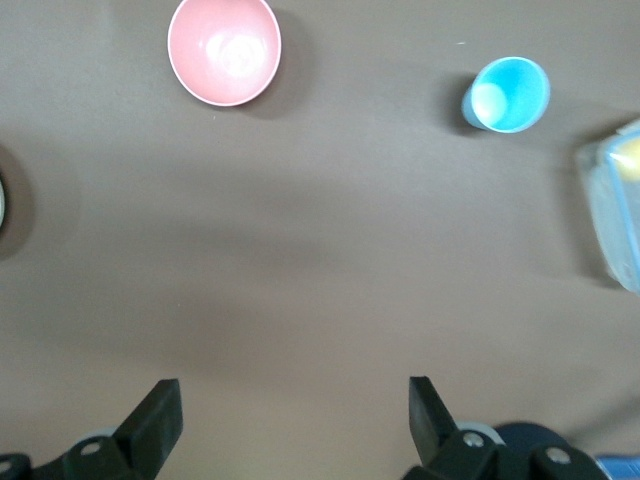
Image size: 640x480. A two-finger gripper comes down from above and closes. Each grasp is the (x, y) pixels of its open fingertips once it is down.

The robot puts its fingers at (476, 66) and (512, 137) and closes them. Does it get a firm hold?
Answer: Yes

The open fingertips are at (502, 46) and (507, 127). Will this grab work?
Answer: No

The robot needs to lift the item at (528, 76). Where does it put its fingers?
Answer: [[491, 58], [518, 133]]

